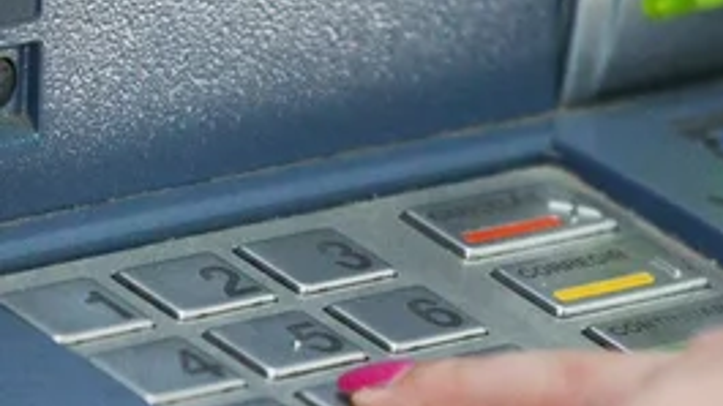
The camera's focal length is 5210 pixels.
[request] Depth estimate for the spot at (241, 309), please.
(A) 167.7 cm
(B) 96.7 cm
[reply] B
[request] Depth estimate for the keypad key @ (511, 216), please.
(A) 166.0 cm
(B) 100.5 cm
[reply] B
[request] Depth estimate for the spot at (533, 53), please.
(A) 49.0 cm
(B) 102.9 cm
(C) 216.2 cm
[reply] B
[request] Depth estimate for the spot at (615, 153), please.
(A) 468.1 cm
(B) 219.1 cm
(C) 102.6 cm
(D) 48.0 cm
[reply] C
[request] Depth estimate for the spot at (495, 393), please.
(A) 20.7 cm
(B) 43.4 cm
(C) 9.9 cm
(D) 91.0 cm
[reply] D
